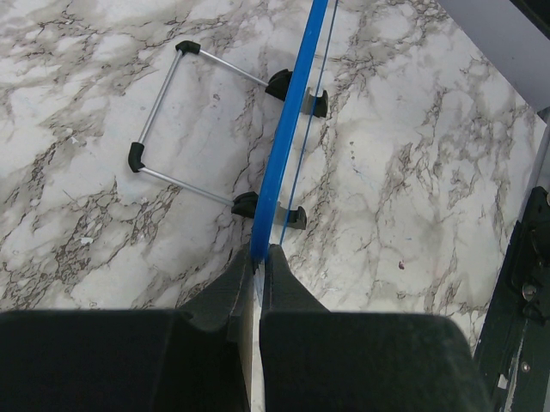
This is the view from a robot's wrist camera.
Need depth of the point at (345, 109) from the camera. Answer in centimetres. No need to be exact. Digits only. 41
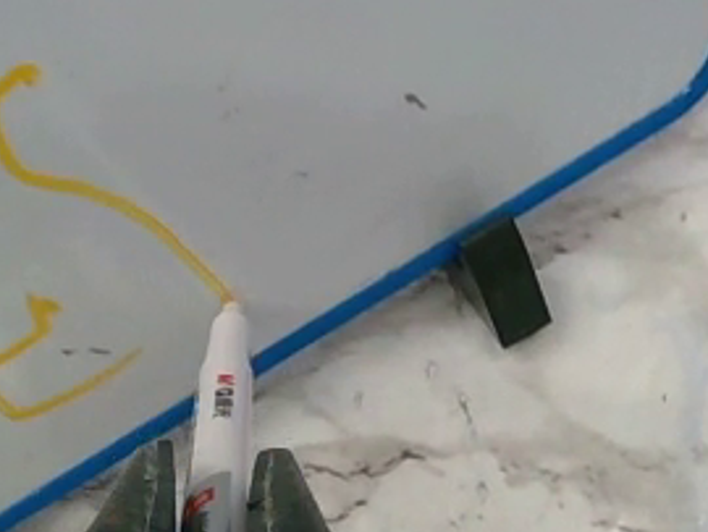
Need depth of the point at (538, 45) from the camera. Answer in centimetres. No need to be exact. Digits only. 20
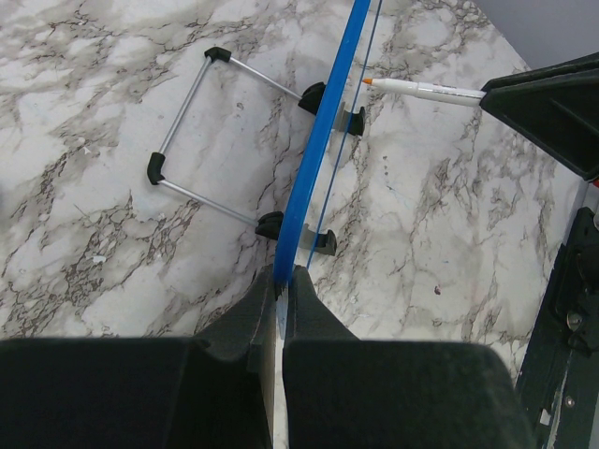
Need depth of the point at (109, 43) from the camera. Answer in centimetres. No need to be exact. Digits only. 31
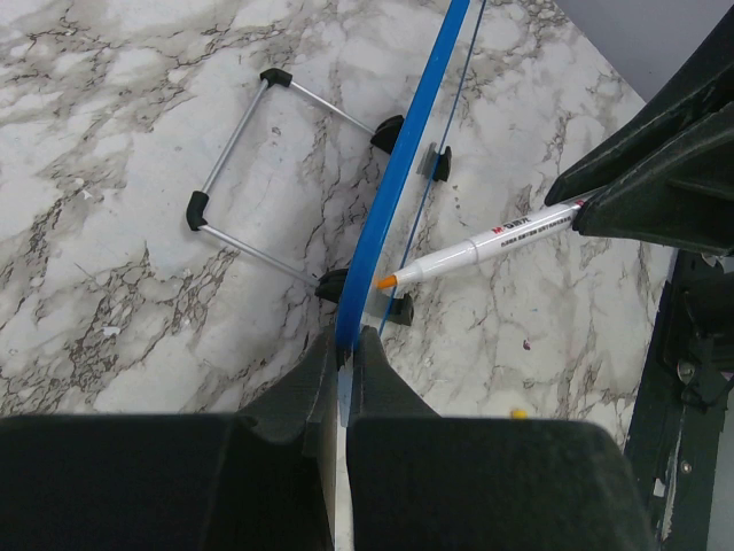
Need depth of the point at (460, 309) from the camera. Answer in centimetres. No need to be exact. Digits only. 37
